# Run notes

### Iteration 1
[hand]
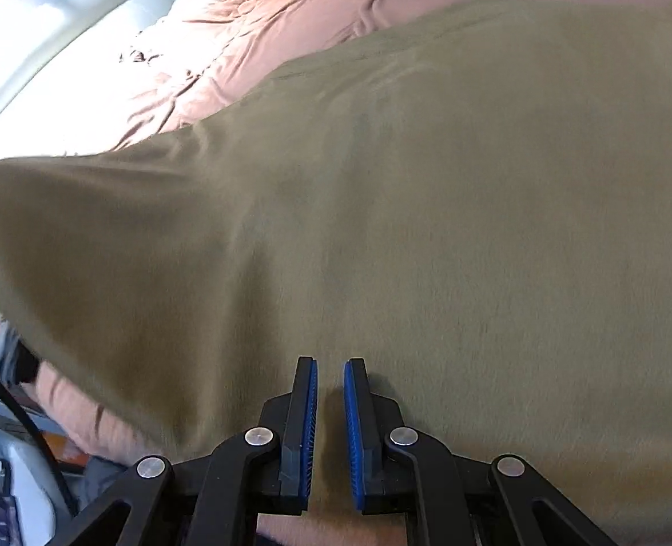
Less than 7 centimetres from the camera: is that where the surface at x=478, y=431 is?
no
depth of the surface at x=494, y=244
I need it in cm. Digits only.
13.1
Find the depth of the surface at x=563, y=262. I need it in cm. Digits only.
11.7

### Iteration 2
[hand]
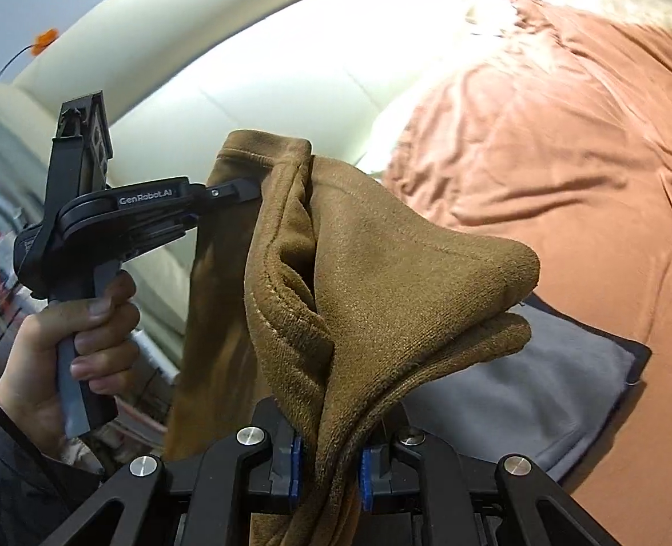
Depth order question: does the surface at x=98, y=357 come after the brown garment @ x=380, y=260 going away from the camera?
yes
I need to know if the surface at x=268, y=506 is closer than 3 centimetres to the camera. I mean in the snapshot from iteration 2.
no
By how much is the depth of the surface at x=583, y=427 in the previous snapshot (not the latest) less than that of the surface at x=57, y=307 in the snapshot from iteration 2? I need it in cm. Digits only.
6.8
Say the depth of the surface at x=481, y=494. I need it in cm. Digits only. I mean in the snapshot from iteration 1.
6.5
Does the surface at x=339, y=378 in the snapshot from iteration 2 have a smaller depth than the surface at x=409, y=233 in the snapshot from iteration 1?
yes
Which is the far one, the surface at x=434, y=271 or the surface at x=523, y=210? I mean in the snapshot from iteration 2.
surface at x=523, y=210
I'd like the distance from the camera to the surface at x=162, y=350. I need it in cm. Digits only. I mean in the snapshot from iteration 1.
14.7
